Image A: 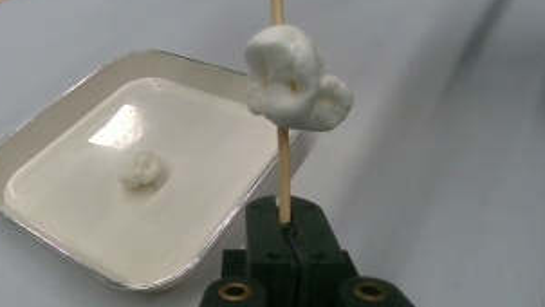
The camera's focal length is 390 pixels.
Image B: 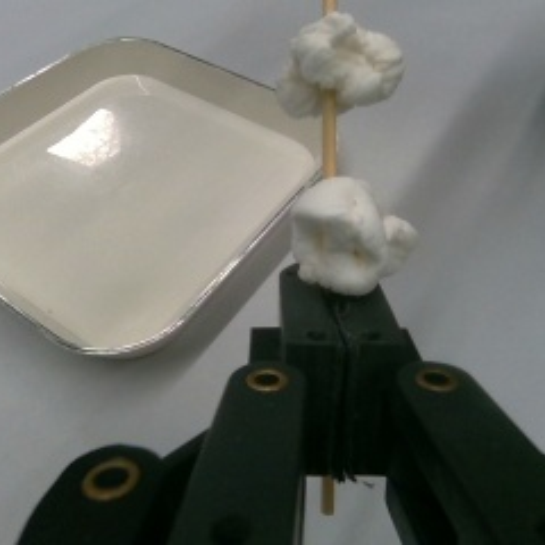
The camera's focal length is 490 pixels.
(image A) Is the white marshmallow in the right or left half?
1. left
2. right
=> 1
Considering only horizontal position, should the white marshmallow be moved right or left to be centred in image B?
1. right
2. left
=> 2
